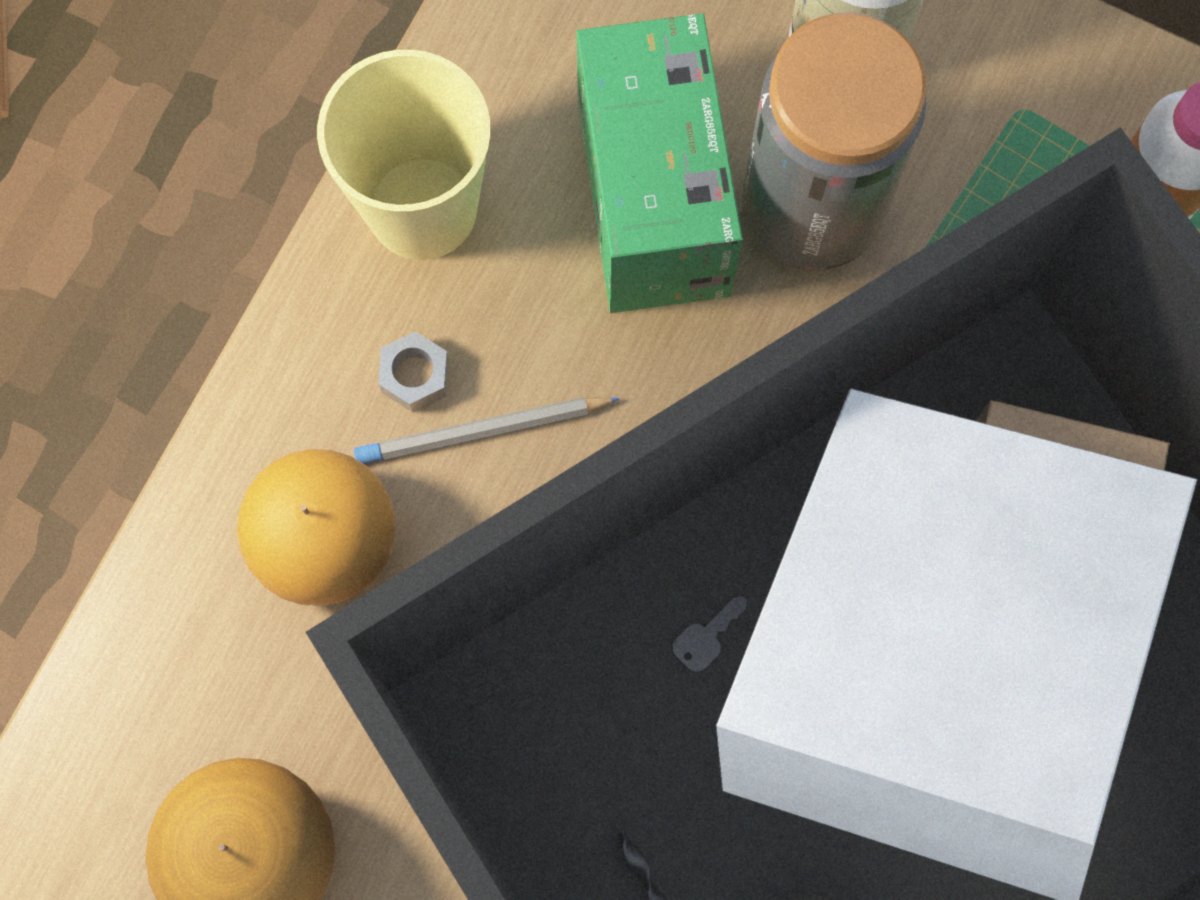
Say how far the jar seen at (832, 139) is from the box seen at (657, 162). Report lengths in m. around 0.100m
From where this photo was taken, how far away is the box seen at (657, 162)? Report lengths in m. around 0.940m
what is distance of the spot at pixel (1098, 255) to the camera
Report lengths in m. around 0.917m
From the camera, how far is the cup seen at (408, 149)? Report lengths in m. around 1.018m
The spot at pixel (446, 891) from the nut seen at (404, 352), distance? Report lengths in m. around 0.261m
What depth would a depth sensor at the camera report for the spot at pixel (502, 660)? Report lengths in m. around 0.968m
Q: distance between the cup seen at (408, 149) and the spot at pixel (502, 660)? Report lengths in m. around 0.262m
